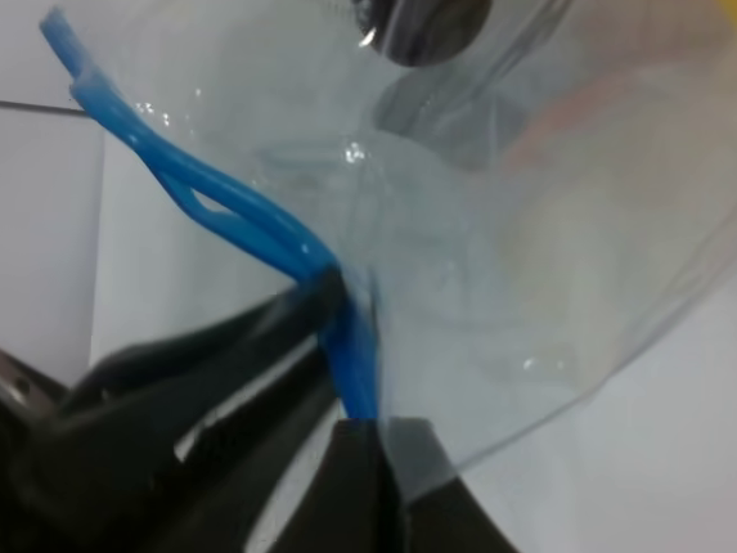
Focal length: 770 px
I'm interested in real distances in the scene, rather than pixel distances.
The distance of point (22, 178) from point (0, 88) is about 9.6 cm.
Point (53, 100) sits 81.0 cm from the camera.
The scene depth at point (45, 275) is 88.4 cm.
Between point (45, 275) and point (30, 266), the distance is 2.0 cm.
The scene depth at point (53, 157) is 83.5 cm.
The distance from the camera to point (10, 277) is 86.6 cm.
